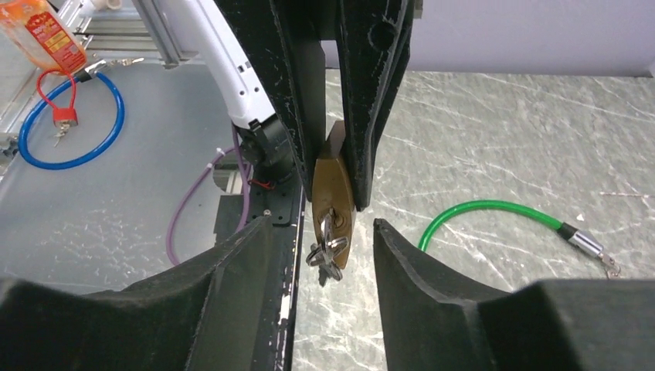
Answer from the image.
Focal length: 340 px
**Which of the spot at (484, 47) and the spot at (316, 195) is at the greater distance from the camera? Answer in a sentence.**
It's the spot at (484, 47).

**I want to know how far the spot at (438, 84) is from the camera. I need it in centimeters. Answer in a sentence.**
That's 67.0 centimeters.

**In this photo, does the spot at (463, 90) lie less than 40 centimeters from the point the shot was taken from?**
nope

**What is the depth value of the spot at (249, 146)? I need it in centimeters. Tell me briefly.**
Maybe 43.9 centimeters.

**Is the spot at (301, 95) further back in the scene than the spot at (516, 65)?**
nope

**Work out how far the spot at (438, 84) is from the spot at (484, 47). I need it in centimeters. Tell me briefly.**
Roughly 12.6 centimeters.

